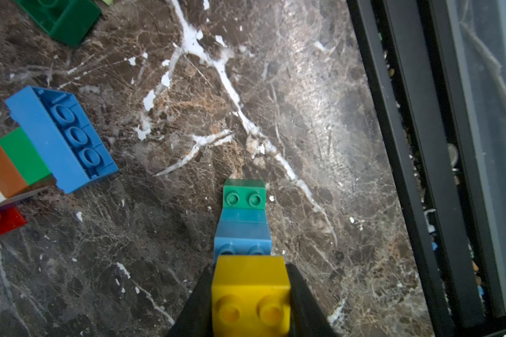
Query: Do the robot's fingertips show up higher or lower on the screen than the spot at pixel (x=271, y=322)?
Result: higher
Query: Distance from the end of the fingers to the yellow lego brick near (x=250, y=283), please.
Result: 0.8 in
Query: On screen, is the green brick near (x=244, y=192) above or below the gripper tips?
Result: above
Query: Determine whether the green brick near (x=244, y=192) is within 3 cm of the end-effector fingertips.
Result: no
